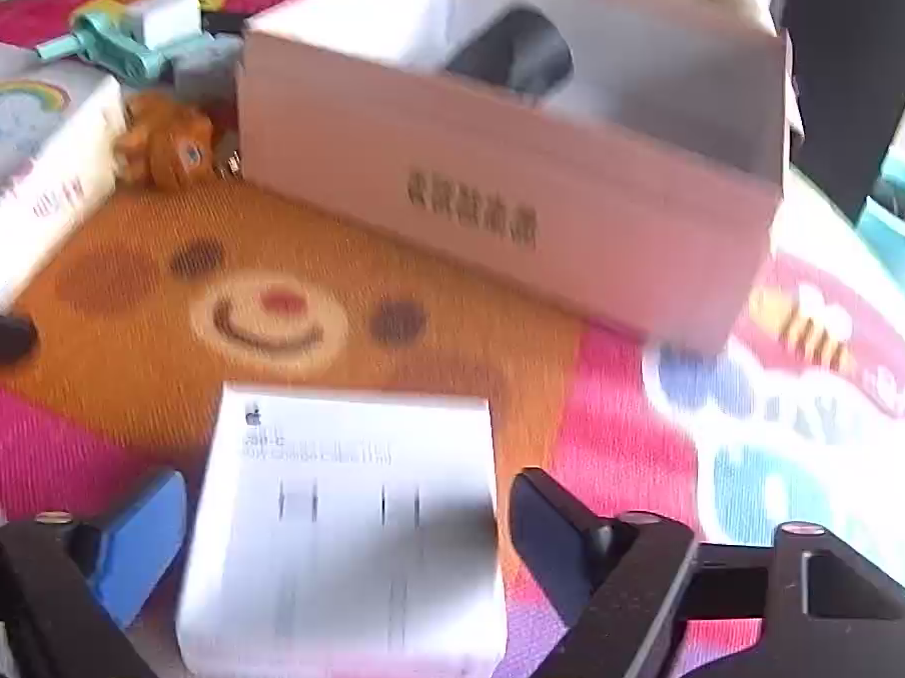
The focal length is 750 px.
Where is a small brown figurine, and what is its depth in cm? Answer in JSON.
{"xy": [163, 150], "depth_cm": 28.6}
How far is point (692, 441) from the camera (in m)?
0.213
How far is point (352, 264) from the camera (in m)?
0.271
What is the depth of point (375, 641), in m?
0.122
